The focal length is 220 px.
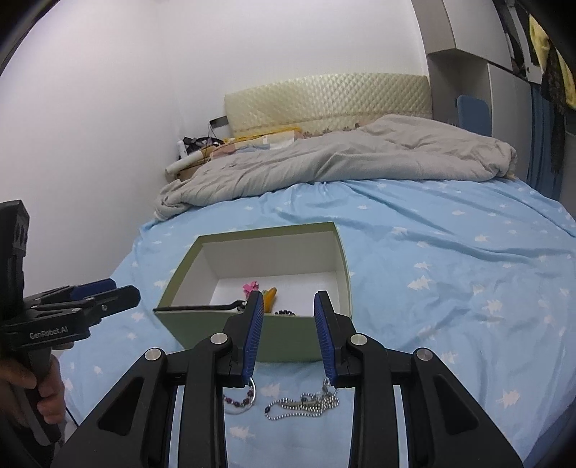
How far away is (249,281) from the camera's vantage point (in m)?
0.418

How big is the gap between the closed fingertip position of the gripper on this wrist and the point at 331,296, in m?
0.243

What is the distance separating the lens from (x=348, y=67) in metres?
1.350

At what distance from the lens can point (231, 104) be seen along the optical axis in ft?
5.142

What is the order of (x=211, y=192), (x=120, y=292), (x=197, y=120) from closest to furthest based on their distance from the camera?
(x=120, y=292), (x=211, y=192), (x=197, y=120)

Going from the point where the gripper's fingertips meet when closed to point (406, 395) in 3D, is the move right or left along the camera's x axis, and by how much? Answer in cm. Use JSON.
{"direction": "right", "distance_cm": 4.3}

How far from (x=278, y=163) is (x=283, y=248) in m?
0.498

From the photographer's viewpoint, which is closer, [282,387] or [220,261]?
[282,387]

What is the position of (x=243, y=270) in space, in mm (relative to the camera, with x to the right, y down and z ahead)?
(-82, 57, 417)

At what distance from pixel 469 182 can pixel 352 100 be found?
125.5 centimetres

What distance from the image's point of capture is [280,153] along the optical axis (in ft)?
3.605

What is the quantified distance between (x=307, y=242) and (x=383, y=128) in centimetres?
108.1

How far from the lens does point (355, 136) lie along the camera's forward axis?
1.060 metres

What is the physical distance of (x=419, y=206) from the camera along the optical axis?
514 millimetres

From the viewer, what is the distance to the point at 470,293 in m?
0.274

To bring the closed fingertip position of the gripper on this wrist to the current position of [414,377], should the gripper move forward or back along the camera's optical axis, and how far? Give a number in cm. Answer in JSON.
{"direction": "back", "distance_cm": 7.3}

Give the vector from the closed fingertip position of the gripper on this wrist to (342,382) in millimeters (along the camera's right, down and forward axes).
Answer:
(19, 13, -65)

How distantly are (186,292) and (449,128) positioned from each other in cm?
130.1

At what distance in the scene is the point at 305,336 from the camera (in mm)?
226

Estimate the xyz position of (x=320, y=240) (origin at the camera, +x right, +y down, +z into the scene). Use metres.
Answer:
(0.056, 0.000, 0.362)

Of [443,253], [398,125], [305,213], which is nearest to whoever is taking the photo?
[443,253]

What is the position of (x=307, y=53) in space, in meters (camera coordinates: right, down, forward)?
(0.179, -1.535, 1.326)

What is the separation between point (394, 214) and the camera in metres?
0.510

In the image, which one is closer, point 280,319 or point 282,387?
point 280,319

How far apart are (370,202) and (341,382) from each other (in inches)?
22.90

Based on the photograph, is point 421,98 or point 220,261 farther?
point 421,98

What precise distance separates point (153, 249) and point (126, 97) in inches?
47.97
